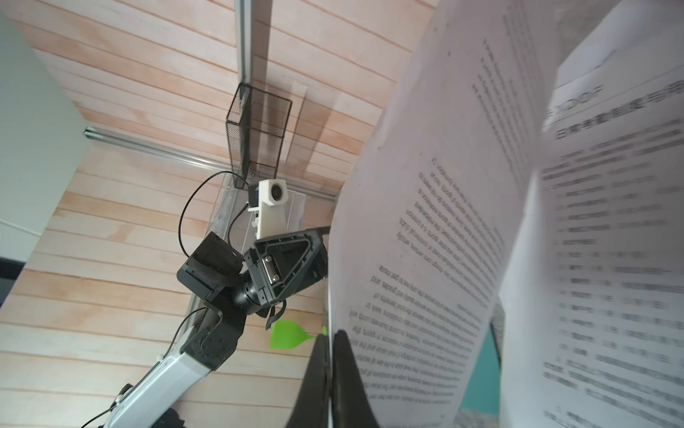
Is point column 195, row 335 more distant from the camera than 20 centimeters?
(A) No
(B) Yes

B

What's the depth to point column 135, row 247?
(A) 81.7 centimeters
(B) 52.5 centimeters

A

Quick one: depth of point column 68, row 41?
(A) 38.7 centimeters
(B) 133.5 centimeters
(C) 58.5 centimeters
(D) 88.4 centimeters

C

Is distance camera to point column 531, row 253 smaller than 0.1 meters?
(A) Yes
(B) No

B

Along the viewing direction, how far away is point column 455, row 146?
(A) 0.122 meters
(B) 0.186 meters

A

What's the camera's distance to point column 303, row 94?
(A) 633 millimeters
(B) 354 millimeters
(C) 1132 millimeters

A

